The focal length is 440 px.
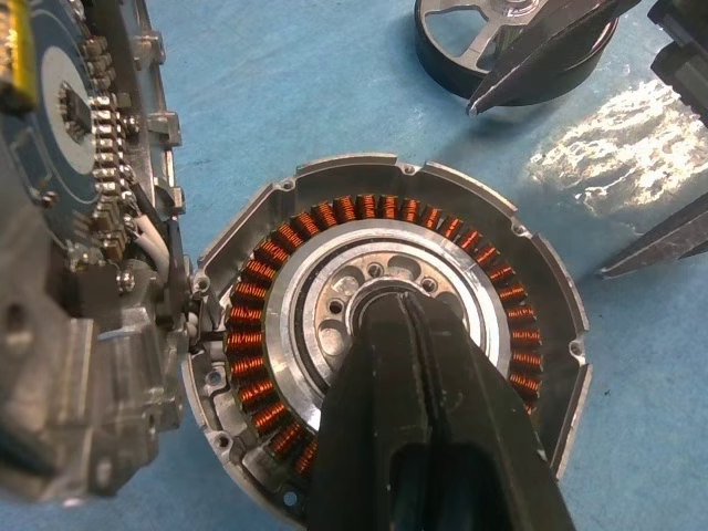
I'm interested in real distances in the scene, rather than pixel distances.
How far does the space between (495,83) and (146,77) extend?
10.0 cm

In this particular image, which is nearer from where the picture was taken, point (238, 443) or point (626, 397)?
point (238, 443)

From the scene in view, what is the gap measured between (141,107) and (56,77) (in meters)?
0.026

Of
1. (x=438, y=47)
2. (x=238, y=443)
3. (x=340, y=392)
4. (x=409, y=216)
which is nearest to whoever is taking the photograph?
(x=340, y=392)

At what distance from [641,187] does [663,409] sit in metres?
0.090

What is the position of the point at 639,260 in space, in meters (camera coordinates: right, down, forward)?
(0.086, -0.003, 0.132)

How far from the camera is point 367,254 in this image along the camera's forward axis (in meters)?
0.113

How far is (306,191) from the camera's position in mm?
120

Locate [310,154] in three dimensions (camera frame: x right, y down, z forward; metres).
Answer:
(-0.017, -0.045, 0.165)

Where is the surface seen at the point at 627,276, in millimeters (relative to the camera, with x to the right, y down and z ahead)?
(95, 1, 152)

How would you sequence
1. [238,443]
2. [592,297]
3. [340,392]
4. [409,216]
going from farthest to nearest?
[592,297] > [409,216] > [238,443] > [340,392]

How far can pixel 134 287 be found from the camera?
0.237 feet

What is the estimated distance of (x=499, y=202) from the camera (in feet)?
0.391

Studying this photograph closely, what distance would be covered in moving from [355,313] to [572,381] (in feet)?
0.173

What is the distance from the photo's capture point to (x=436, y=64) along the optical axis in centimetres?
18.6

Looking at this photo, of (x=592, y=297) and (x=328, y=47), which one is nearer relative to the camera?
(x=592, y=297)

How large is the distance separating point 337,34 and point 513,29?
7.7 centimetres

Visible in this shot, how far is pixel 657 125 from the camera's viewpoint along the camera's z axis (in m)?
0.192

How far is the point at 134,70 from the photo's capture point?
84 millimetres

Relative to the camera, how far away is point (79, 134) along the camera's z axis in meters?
0.066

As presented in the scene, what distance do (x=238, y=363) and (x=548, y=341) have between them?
2.99 inches

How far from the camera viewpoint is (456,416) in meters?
0.059

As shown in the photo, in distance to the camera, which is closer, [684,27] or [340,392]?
[340,392]
